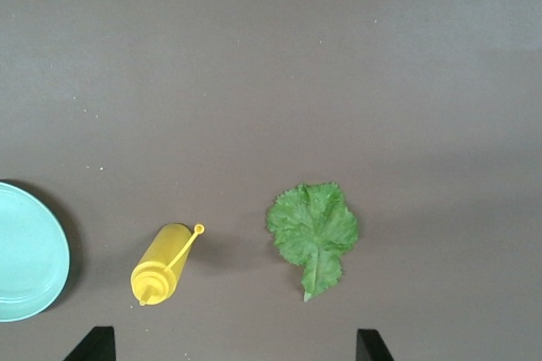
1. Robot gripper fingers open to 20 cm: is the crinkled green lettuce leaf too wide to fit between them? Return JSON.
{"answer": false}
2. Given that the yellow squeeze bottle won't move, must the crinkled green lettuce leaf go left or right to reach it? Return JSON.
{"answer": "left"}
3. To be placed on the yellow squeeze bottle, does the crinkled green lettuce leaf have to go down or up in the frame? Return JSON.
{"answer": "down"}
